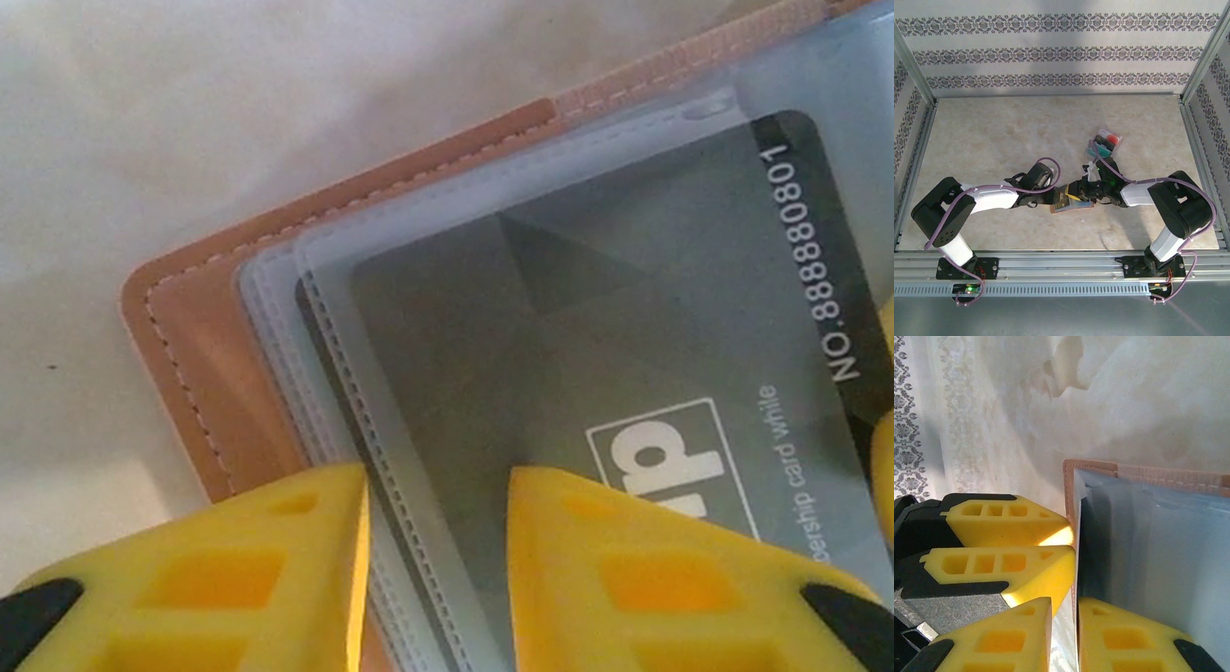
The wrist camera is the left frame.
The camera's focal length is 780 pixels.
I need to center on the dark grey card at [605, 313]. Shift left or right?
right
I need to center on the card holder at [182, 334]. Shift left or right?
left
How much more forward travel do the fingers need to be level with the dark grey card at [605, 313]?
6 mm
